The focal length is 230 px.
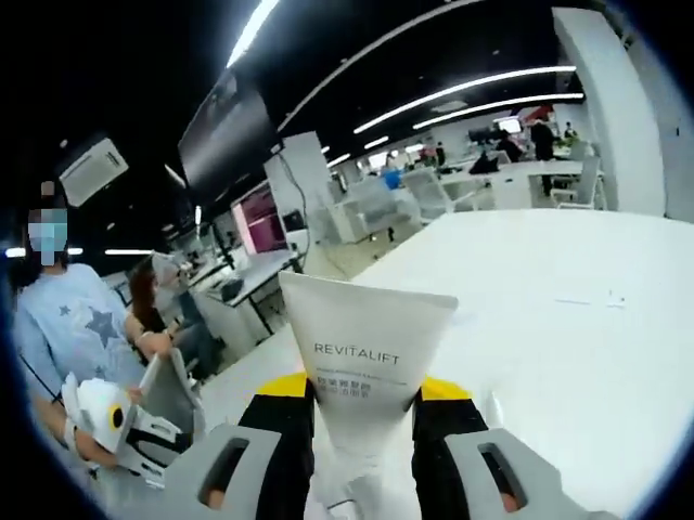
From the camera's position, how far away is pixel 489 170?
6.430 ft

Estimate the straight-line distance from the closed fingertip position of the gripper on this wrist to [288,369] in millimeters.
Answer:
341

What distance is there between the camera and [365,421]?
0.305ft

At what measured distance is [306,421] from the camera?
67 millimetres

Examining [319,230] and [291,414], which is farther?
[319,230]

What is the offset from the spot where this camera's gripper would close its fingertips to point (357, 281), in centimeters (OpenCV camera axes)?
(-2.2, -2.6, 54.2)

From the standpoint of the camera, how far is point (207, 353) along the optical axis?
134.0 centimetres

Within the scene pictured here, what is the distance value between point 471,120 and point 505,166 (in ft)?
7.98

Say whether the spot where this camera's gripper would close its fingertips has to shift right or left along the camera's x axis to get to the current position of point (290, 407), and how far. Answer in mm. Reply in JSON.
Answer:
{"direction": "left", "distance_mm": 38}

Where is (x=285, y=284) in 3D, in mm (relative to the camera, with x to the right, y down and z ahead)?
(-26, 5, 75)

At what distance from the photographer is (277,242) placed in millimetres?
678

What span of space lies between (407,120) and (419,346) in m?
5.59

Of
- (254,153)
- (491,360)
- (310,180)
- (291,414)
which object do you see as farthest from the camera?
(310,180)

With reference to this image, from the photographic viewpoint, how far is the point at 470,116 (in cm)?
364.9

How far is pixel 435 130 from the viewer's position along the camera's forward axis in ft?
13.86

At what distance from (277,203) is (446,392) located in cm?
64.1

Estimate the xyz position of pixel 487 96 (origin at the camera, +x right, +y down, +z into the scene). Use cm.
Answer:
(261.5, -361.5, 317.9)

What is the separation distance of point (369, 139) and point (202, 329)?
5121mm

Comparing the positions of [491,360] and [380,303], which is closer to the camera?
[380,303]

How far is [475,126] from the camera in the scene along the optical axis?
370.0cm

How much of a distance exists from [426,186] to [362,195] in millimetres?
1140

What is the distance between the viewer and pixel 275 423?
6.3 cm

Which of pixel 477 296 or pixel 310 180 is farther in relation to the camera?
pixel 310 180

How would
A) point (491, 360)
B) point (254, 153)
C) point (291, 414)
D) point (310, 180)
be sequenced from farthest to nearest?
1. point (310, 180)
2. point (254, 153)
3. point (491, 360)
4. point (291, 414)

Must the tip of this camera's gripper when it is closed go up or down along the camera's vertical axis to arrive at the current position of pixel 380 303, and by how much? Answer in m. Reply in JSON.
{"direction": "up", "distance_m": 0.045}

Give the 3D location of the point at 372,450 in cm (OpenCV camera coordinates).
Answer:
(0.7, 10.8, 10.8)

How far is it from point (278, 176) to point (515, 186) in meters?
4.23
